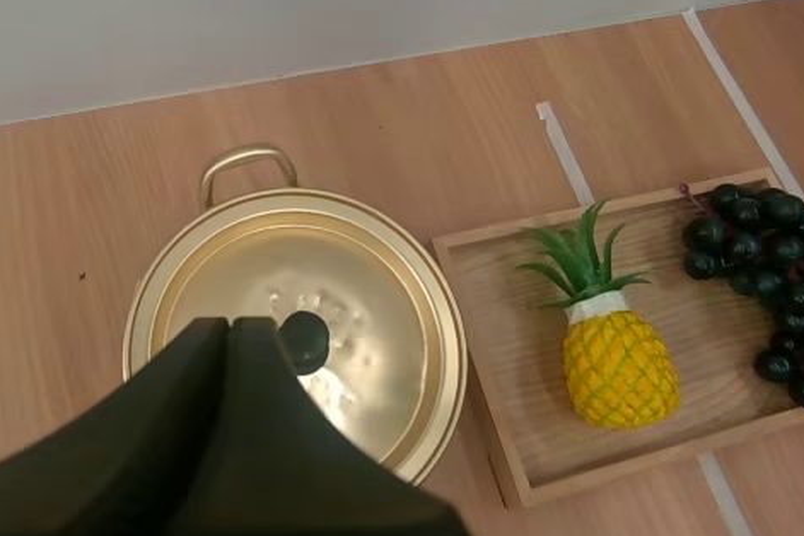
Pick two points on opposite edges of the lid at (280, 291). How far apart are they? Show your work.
Actual size: about 16.3 cm
Endpoints: (163, 247), (461, 359)
Size in pixels = sqrt((461 - 163)^2 + (359 - 247)^2) = 318 px
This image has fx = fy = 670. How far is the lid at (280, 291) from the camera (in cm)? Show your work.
Distance = focal length * actual size / size in pixels = 670 * 16.3 / 318 = 34.3 cm
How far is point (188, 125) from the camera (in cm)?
46.0
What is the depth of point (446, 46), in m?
0.51
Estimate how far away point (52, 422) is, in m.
0.37
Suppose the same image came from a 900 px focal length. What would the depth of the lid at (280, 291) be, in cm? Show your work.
Distance = focal length * actual size / size in pixels = 900 * 16.3 / 318 = 46.1 cm
